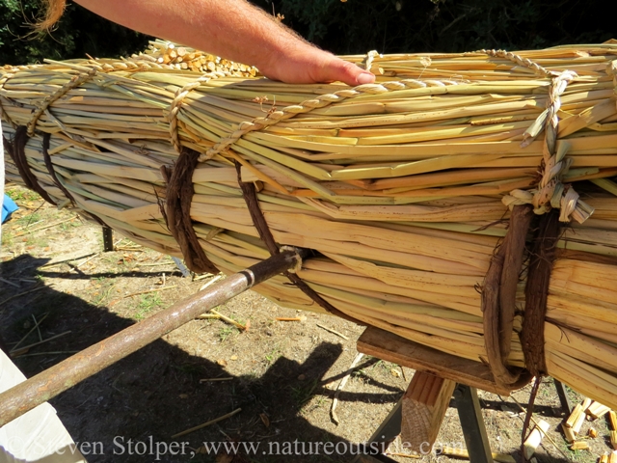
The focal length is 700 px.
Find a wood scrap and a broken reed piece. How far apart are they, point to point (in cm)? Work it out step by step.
Wood scrap: pixel (342, 386), depth ≈ 172.2 cm
Broken reed piece: pixel (535, 438), depth ≈ 153.5 cm
Offset in the image plane ≈ 41.9 cm
Depth offset = 172.2 - 153.5 = 18.7 cm
Distance = √(offset in the image plane² + depth offset²) = √(41.9² + 18.7²) = 45.9 cm
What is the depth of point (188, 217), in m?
1.128
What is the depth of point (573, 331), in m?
0.832
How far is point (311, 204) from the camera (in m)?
0.968
